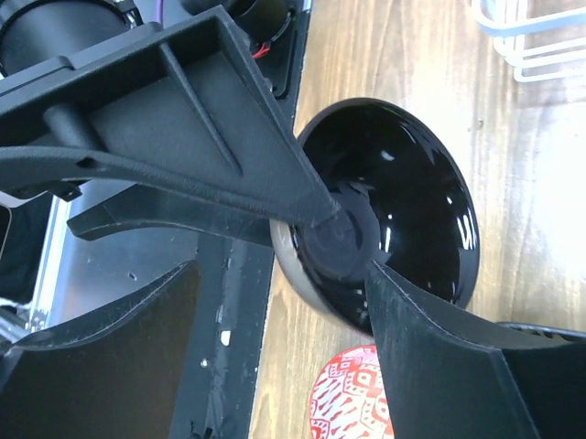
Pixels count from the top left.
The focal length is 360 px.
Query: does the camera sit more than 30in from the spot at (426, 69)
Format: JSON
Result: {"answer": false}
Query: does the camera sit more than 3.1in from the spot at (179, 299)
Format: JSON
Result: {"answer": true}
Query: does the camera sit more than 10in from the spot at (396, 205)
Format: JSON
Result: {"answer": false}
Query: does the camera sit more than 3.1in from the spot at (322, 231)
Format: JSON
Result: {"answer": true}
